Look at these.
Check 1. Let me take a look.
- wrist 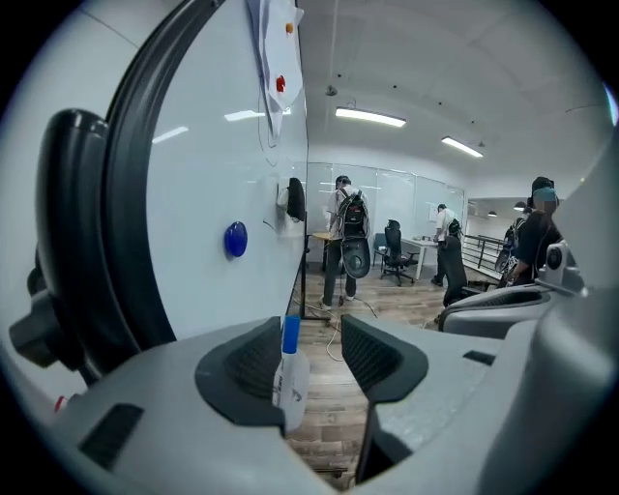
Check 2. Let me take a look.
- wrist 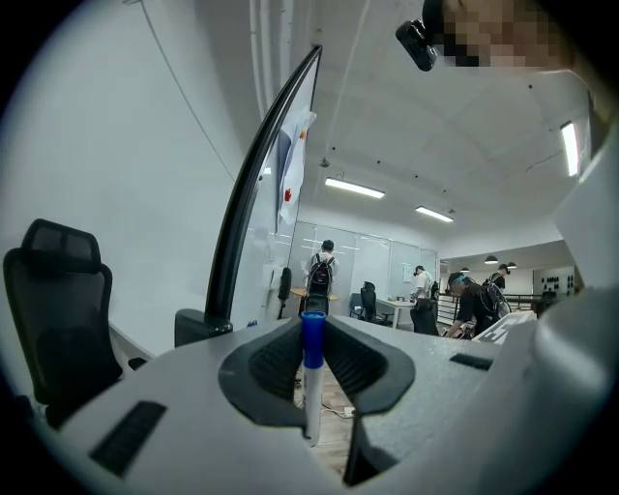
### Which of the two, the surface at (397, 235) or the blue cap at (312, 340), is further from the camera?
the surface at (397, 235)

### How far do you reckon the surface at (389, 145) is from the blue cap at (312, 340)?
~340.1 cm

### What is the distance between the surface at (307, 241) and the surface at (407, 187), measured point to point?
~292.3 cm

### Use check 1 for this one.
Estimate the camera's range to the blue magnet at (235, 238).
~10.6 cm

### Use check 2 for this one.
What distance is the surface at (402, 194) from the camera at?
~341.4 cm

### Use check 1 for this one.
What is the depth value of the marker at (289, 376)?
~12.3 cm

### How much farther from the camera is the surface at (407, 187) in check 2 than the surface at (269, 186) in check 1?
296.2 cm

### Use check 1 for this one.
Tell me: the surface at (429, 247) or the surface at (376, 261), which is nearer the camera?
the surface at (429, 247)

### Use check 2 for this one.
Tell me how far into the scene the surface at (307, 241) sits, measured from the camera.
~348.0 cm

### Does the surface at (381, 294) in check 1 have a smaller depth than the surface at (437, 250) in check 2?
yep

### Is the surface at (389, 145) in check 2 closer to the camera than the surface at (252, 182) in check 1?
nope

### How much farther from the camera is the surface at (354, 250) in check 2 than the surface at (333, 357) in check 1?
242.7 cm

